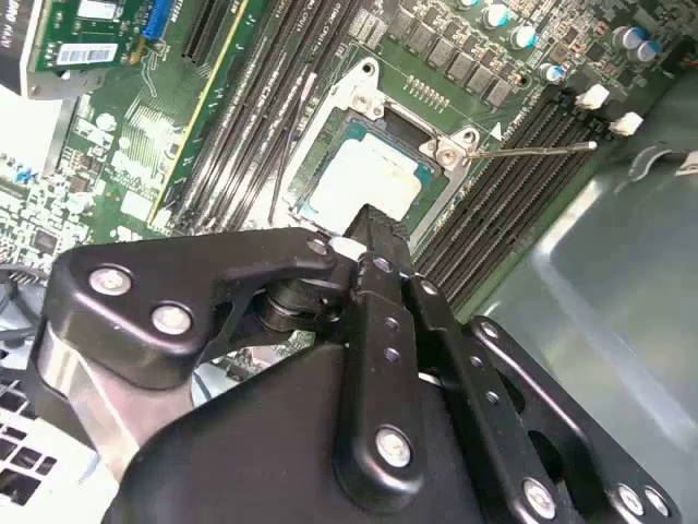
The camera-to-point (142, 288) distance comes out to 2.9in.
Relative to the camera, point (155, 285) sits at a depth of 3.0in.
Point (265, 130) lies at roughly 7.9in from the camera.
